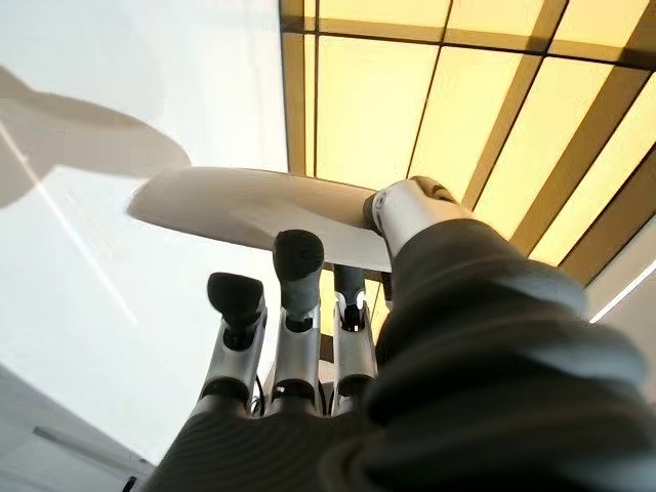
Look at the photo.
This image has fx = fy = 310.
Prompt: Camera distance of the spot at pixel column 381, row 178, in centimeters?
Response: 72.2

